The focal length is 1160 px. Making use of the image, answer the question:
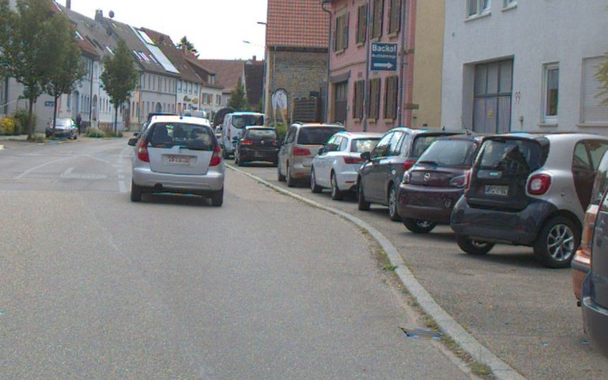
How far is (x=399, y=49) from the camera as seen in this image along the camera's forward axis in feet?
142

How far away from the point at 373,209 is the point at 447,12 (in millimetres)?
14966

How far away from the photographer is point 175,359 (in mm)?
7602

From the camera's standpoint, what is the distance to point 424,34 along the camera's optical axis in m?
42.1

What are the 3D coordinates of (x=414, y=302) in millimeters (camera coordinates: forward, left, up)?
(10790, -995, -973)

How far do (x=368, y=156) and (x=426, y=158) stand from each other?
4559 mm

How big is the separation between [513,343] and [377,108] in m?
37.9

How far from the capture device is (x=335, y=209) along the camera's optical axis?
2308 centimetres

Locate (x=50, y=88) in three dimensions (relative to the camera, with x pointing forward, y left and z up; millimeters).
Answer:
(76745, 17093, 6507)

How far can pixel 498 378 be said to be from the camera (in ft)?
24.7

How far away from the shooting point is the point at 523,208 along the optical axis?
1425 cm

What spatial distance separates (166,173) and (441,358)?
13209mm

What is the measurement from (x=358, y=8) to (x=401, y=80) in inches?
371

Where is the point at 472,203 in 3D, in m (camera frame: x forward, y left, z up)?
(15.07, -2.12, -0.16)

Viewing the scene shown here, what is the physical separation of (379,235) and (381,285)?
5.48m

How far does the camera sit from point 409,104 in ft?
138

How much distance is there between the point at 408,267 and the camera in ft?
43.9

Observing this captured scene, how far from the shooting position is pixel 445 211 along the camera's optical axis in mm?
16885
